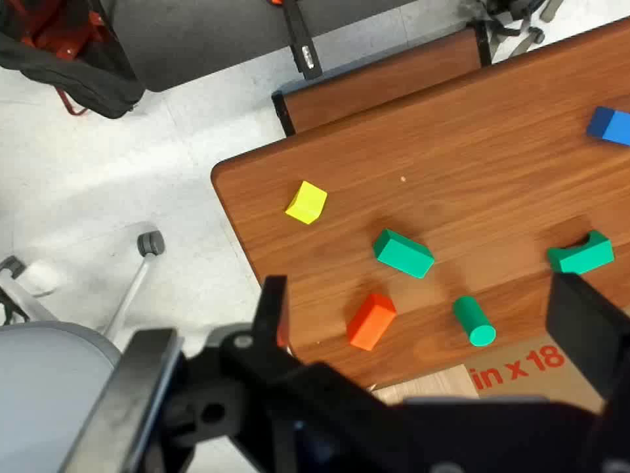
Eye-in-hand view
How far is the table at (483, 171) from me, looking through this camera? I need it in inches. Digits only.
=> 20.6
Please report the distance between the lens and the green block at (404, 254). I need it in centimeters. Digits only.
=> 52.6
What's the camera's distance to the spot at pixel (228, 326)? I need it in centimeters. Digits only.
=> 152.1
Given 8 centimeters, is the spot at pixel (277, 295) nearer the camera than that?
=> No.
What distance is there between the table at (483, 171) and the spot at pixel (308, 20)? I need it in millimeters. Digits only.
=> 244
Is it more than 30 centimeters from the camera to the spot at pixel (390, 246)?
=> Yes.
